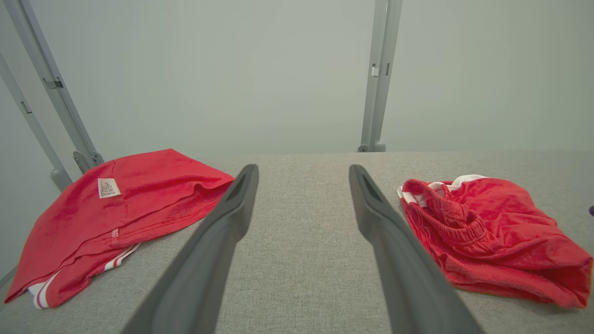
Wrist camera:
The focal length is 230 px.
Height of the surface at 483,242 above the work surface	0.04 m.
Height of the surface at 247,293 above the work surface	0.00 m.
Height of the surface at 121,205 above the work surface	0.03 m.
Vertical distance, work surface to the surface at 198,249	0.18 m.
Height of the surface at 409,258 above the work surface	0.18 m.
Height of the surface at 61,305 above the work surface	0.00 m.
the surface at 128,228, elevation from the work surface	0.02 m.
